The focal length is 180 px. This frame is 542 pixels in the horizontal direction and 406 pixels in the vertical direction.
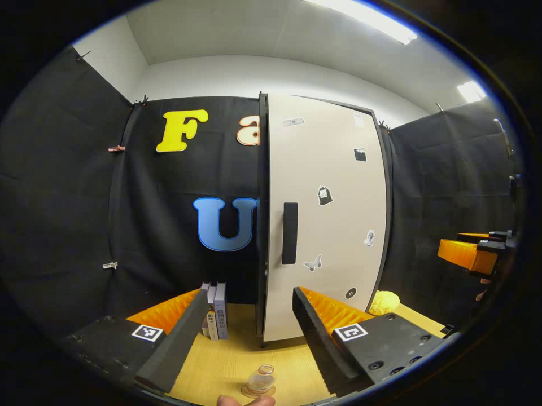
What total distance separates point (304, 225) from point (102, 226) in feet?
3.014

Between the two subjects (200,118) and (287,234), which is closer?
(287,234)

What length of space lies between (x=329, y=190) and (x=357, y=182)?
0.094 metres

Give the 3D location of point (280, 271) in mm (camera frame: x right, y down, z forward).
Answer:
(25, 171, 372)

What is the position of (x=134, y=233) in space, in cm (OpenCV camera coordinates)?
(-70.1, 18.0, 73.0)

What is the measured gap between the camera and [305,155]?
0.390 meters

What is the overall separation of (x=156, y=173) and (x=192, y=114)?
439 millimetres

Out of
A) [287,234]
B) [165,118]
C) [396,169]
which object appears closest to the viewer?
[287,234]

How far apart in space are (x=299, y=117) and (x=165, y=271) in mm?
973

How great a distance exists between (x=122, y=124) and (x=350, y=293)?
137.7 centimetres

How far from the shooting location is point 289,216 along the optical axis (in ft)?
1.193

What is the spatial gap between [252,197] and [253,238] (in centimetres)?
22.8

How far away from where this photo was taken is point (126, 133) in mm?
722

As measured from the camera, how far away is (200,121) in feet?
2.807

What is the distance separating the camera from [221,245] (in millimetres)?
832

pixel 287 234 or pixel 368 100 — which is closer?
pixel 287 234

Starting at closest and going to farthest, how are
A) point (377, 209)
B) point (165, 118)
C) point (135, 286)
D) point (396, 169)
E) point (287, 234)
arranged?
point (287, 234), point (377, 209), point (135, 286), point (165, 118), point (396, 169)

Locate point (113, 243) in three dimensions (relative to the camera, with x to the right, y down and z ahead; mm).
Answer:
(-805, 244, 648)

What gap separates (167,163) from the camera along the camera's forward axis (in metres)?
0.798

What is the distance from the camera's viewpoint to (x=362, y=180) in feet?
1.401

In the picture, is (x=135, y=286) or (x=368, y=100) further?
(x=368, y=100)

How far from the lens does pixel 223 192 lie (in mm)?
856

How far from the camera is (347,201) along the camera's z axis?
0.412 m
